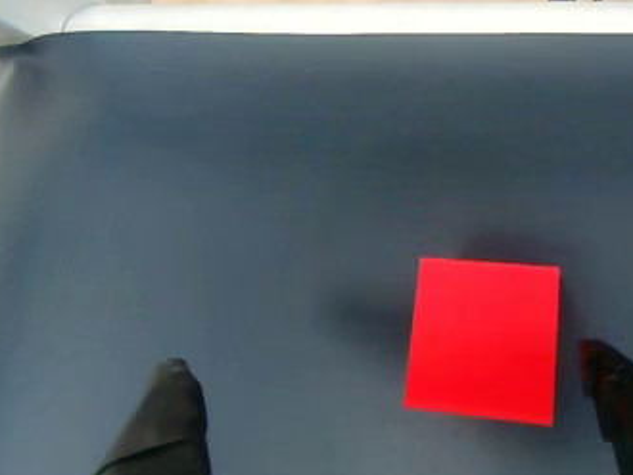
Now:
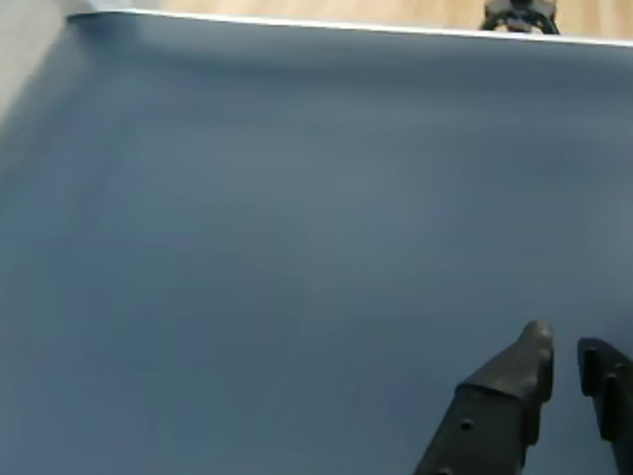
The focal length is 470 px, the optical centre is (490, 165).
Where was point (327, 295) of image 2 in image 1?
out of view
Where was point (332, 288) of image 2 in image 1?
out of view
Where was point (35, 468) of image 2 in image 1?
out of view
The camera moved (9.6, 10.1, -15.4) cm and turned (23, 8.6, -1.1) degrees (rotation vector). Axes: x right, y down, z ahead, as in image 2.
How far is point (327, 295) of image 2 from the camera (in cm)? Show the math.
Match in image 1: out of view, so can't triangulate
Depth: about 20.3 cm
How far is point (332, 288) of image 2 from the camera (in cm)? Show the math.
Match in image 1: out of view, so can't triangulate
Depth: about 20.4 cm
